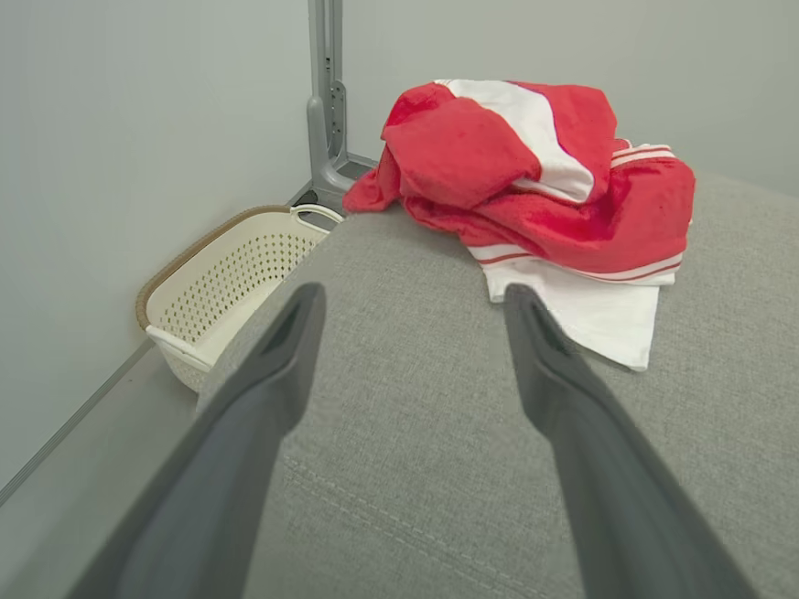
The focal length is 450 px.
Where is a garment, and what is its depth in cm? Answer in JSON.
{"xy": [538, 188], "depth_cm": 30.1}
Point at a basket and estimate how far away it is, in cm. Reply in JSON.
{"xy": [227, 271], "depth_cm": 69.7}
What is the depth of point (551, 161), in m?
0.287
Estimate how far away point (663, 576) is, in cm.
5.1
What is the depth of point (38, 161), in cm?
40.0
